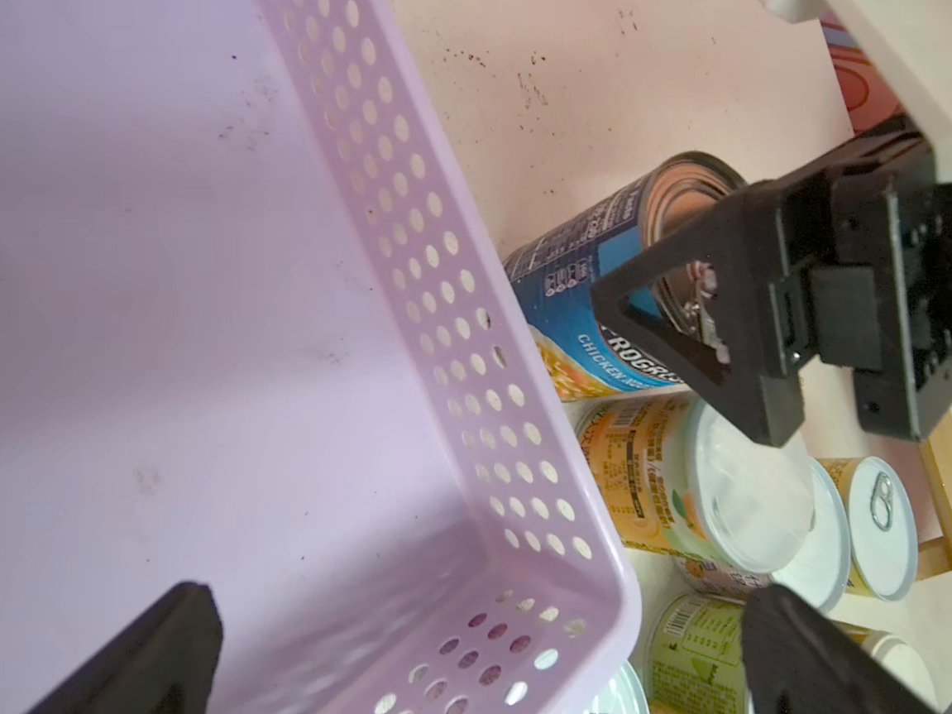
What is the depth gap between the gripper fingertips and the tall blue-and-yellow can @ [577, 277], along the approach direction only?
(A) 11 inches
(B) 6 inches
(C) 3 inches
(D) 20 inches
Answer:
B
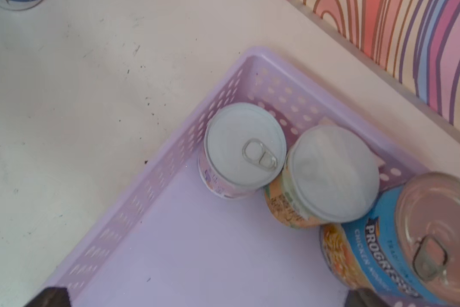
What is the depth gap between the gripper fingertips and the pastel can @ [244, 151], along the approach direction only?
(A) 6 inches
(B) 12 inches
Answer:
A
